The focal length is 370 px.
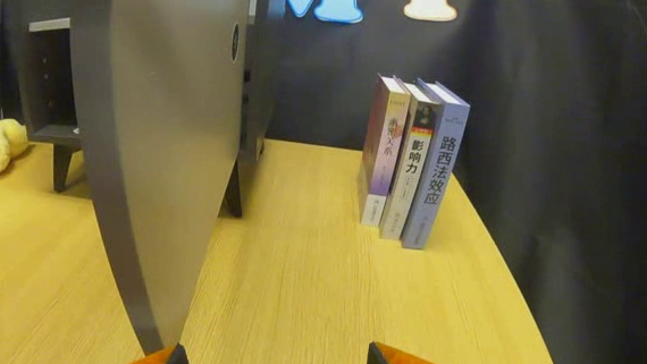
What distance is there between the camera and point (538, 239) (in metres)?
0.789

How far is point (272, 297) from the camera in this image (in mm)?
401

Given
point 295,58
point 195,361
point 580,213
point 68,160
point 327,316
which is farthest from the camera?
point 295,58

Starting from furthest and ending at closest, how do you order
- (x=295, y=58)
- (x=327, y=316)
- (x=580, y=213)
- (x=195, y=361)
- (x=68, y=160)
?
(x=295, y=58)
(x=580, y=213)
(x=68, y=160)
(x=327, y=316)
(x=195, y=361)

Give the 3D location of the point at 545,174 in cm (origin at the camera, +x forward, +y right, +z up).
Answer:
(78.7, 56.0, 2.5)

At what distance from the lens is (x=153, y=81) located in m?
0.132

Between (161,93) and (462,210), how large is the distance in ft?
1.947

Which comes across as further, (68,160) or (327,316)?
(68,160)

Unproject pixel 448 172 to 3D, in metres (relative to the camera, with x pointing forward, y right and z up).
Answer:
(0.452, 0.164, 0.014)

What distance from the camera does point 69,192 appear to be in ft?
1.614

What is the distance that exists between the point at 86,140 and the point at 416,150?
41.0 centimetres

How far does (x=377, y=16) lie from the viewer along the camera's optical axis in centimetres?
88.6

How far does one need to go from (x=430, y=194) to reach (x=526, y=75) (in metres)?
0.646

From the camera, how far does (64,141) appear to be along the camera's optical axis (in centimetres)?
41.9

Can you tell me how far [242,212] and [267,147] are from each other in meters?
0.242

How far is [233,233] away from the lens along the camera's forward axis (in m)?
0.497

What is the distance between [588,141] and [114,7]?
3.005 ft

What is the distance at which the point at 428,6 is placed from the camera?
89.7 cm

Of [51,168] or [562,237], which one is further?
[562,237]

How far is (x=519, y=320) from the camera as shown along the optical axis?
397mm

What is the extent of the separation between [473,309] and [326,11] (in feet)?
2.764

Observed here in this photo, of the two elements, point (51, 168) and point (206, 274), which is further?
point (51, 168)

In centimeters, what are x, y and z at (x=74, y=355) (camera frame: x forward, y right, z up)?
(25.7, -24.1, -19.8)
